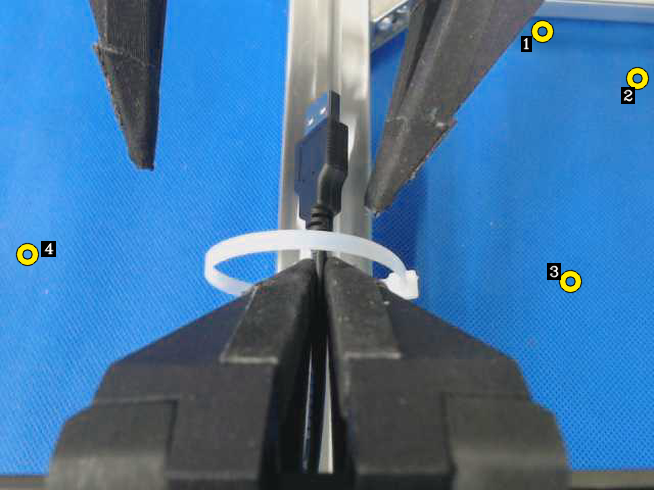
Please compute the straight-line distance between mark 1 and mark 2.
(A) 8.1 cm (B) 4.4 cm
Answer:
B
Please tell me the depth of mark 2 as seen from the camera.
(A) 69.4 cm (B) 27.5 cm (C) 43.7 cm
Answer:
B
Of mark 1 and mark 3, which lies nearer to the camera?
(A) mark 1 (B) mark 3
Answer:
B
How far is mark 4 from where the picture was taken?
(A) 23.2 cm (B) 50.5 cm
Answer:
A
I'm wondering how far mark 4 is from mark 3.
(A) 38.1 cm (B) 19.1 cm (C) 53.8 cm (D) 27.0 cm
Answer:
B
